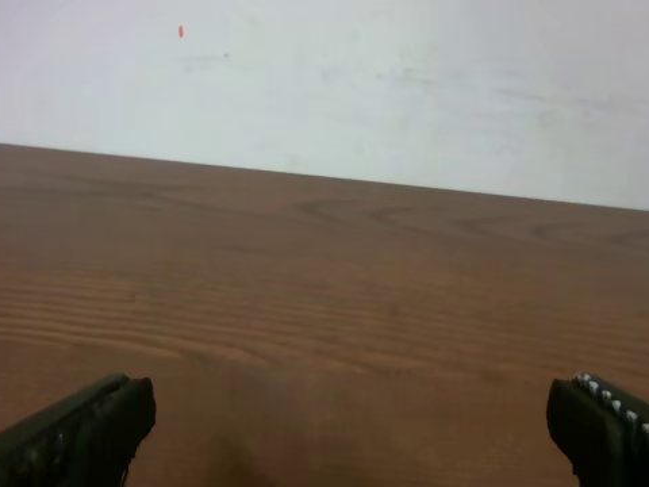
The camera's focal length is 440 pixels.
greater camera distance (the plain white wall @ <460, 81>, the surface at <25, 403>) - the plain white wall @ <460, 81>
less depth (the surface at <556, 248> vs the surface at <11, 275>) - the surface at <11, 275>
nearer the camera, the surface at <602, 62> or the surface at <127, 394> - the surface at <127, 394>
